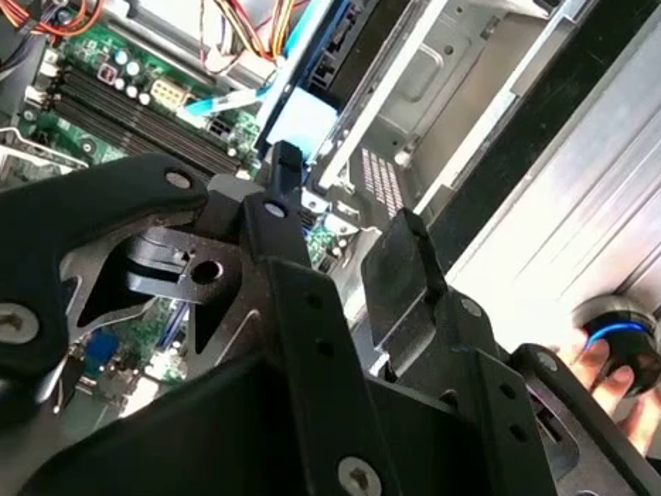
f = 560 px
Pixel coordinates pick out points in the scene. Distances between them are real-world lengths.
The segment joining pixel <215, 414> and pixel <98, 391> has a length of 40.8 cm.
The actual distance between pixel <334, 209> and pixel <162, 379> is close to 29.4 cm.
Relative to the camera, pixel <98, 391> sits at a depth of 43.1 cm.
